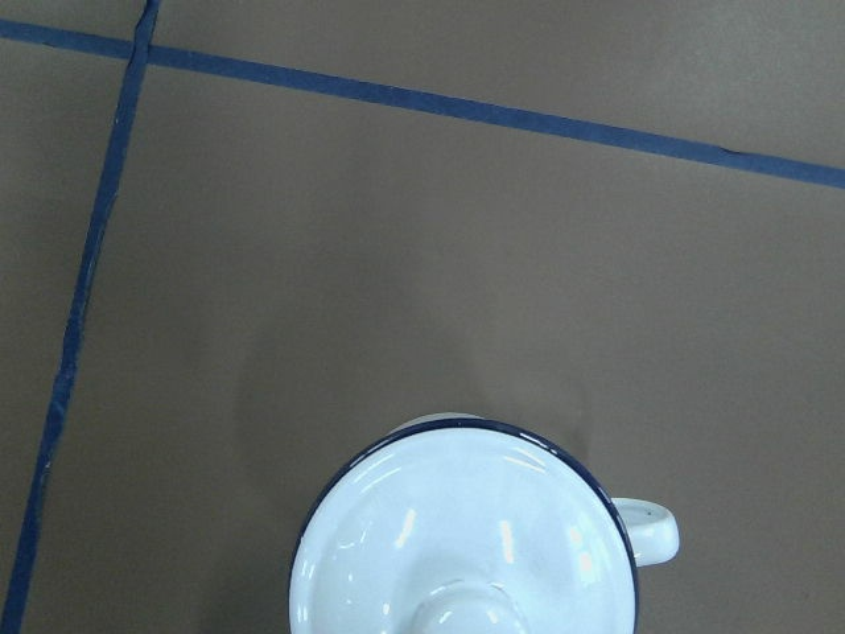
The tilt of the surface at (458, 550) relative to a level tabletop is 2°.
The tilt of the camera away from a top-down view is 4°.
